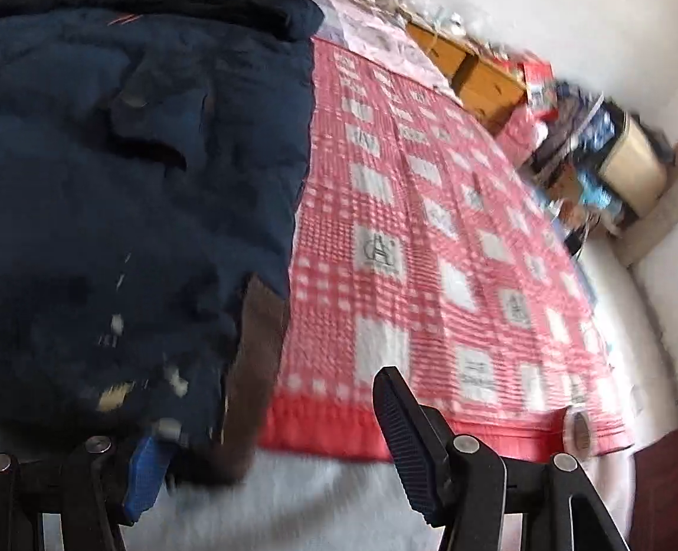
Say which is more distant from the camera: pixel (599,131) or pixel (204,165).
pixel (599,131)
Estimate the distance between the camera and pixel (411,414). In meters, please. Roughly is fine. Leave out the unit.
0.08
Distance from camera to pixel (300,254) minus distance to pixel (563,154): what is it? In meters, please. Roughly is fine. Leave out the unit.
-1.90
